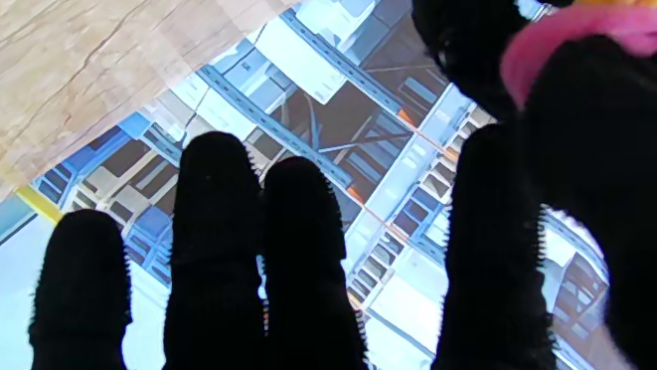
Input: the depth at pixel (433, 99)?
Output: 72.3 centimeters
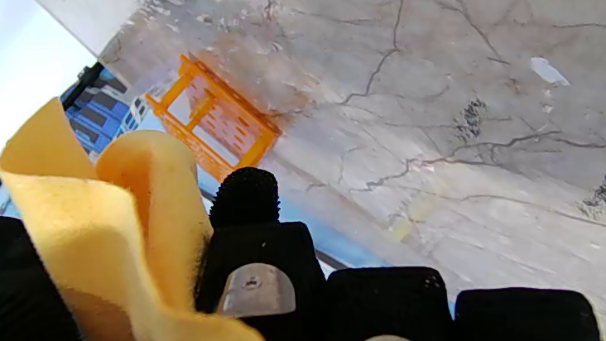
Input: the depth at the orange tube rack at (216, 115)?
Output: 43.6 centimeters
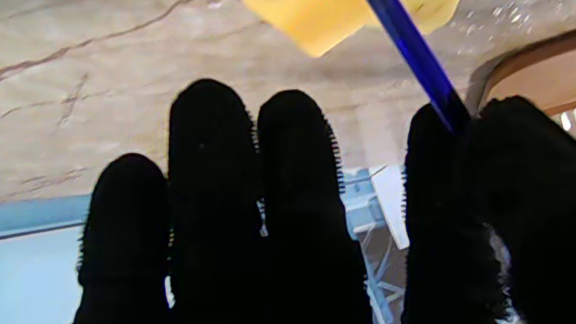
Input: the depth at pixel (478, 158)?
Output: 7.8 centimeters
